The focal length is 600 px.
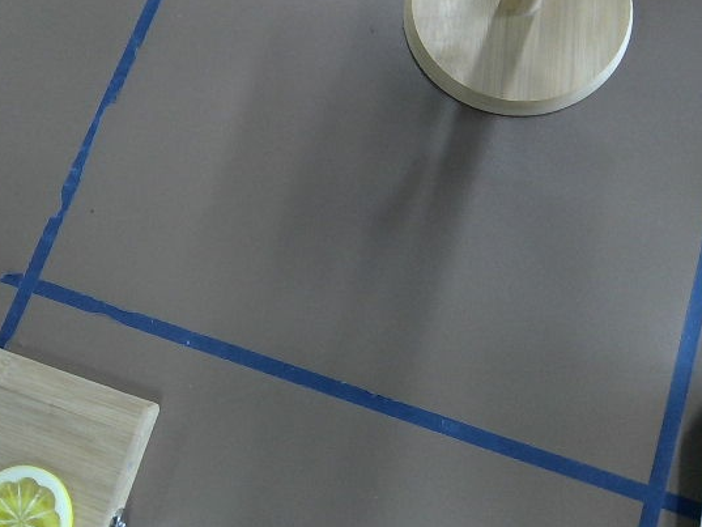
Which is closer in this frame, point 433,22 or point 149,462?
point 149,462

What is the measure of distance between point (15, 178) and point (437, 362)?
0.302 m

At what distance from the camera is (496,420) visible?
1.190 feet

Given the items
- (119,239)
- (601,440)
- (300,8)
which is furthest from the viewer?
(300,8)

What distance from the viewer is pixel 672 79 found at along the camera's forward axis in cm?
39.8

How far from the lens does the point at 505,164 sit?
390mm

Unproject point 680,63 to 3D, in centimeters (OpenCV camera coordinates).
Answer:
(21.8, -13.2, 40.0)

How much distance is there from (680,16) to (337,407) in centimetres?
34.4

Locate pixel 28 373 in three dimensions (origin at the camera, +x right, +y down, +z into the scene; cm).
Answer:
(-19.4, 6.6, 36.0)

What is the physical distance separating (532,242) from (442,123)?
9.7 centimetres

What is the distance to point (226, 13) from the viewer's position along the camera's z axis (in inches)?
16.36

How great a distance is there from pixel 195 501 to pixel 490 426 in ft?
0.589

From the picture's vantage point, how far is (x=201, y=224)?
389 millimetres

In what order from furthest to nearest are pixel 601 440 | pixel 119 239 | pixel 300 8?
pixel 300 8 > pixel 119 239 > pixel 601 440

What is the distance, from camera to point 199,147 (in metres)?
0.398

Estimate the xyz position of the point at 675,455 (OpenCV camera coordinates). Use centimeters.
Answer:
(18.7, 11.1, 35.6)

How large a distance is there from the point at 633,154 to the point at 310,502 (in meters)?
0.295

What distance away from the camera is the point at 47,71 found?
1.349ft

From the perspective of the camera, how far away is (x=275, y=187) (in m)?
0.392

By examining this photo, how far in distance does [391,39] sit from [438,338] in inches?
7.99

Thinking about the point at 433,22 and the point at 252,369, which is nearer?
the point at 252,369

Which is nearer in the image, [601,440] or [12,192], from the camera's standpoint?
[601,440]

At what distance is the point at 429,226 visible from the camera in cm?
38.5
